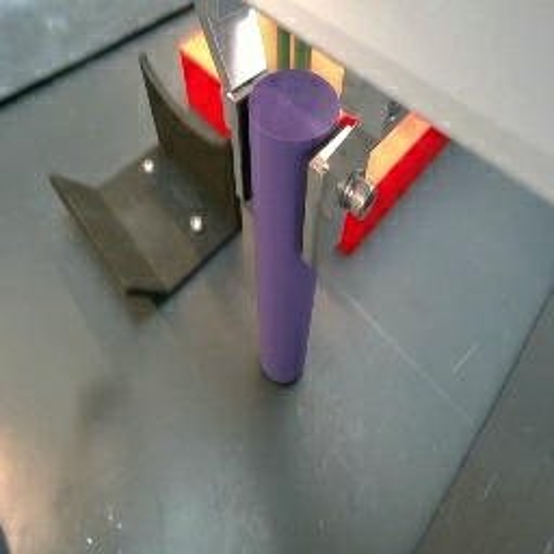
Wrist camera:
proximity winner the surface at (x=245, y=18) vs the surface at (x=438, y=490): surface at (x=245, y=18)
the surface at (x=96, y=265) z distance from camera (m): 0.280
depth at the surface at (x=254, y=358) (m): 0.244
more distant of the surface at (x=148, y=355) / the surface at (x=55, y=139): surface at (x=55, y=139)
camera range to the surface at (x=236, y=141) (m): 0.143
